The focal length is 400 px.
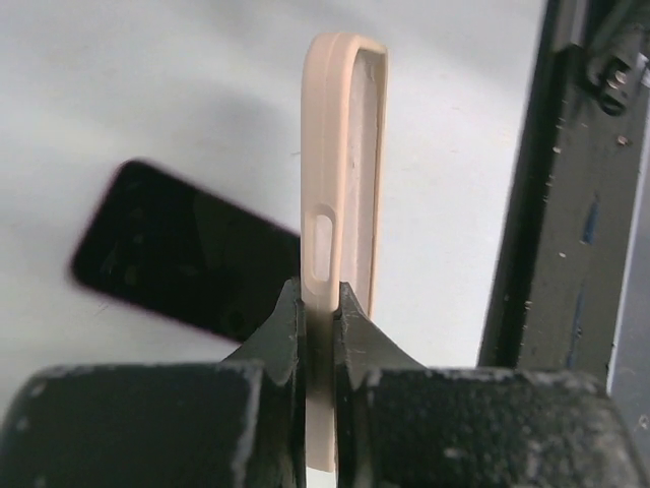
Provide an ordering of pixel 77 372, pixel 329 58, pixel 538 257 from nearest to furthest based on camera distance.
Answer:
pixel 77 372
pixel 329 58
pixel 538 257

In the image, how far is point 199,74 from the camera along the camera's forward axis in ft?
0.709

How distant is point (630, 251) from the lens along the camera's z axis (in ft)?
1.254

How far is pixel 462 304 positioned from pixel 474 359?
0.045 metres

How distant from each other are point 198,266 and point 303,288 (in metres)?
0.114

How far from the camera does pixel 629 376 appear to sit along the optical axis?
1.239 feet

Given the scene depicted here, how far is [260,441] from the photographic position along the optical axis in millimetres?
44

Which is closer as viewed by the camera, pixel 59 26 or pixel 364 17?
pixel 59 26

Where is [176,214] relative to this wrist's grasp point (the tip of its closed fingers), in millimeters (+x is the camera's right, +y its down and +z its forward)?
(-77, -35, 55)

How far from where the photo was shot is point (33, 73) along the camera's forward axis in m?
0.184

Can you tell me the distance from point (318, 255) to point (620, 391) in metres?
0.405

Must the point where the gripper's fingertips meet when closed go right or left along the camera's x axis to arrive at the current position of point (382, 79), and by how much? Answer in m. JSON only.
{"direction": "right", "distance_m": 0.023}

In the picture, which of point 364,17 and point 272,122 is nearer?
point 272,122

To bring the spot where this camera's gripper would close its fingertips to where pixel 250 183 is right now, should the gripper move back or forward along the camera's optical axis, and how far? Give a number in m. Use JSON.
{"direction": "forward", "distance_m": 0.078}

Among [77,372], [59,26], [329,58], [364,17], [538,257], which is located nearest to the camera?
[77,372]

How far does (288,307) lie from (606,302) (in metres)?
0.366

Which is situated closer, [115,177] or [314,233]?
[314,233]

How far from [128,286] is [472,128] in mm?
260

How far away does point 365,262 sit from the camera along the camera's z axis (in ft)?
0.601

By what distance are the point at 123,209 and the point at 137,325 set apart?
0.193 feet

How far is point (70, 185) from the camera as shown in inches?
7.46

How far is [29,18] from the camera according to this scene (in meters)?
0.184

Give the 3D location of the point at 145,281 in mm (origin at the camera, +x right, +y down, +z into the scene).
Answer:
(-92, 17, 198)

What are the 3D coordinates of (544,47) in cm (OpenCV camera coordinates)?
(18.8, -17.3, 34.1)

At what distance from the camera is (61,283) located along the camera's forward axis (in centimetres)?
18.7

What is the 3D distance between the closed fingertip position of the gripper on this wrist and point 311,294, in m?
0.038

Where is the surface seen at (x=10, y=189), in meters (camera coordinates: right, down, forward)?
(-0.145, -0.026, 0.180)
